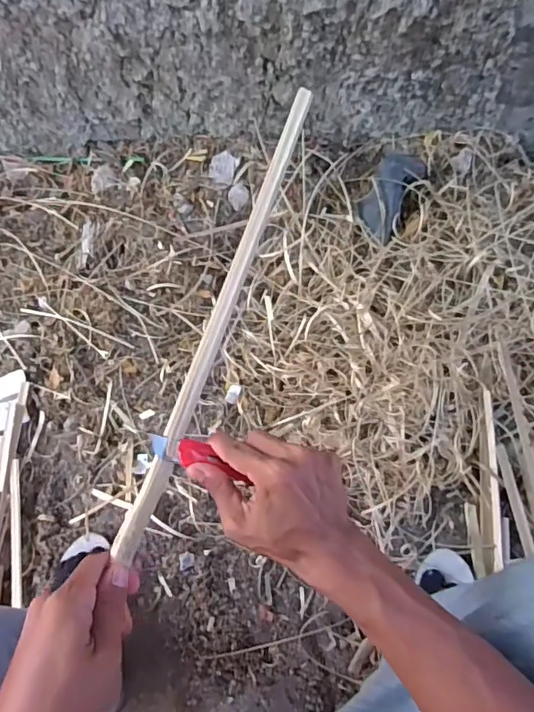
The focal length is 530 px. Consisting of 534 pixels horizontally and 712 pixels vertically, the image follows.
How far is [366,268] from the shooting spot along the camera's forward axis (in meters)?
1.045

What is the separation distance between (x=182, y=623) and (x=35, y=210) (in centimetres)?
85.7

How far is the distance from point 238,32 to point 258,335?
0.533m

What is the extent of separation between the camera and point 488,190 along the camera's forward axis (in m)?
1.078

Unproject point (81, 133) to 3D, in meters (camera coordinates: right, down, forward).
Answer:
(-0.385, -0.461, 1.116)

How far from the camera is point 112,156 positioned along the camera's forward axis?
112.1 centimetres

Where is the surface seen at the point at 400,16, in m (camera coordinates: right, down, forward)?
(0.230, -0.581, 0.929)

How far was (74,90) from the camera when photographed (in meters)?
1.041

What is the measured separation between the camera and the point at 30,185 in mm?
1126

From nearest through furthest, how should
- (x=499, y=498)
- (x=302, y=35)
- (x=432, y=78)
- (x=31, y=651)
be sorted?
1. (x=31, y=651)
2. (x=499, y=498)
3. (x=302, y=35)
4. (x=432, y=78)

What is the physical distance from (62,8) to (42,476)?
79.1 centimetres

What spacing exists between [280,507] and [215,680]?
0.528 meters

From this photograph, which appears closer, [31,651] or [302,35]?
[31,651]

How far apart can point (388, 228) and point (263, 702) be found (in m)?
0.848

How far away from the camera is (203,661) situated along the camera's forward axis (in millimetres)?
764

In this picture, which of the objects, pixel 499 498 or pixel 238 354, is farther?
pixel 238 354

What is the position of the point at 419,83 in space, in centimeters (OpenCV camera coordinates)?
(29.7, -52.8, 104.6)

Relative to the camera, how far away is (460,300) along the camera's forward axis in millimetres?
1012

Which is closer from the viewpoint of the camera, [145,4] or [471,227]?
[145,4]

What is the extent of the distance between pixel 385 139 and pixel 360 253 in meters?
0.278

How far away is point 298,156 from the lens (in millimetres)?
1094

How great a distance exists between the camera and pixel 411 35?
962 millimetres

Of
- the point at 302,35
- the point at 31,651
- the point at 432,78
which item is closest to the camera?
the point at 31,651
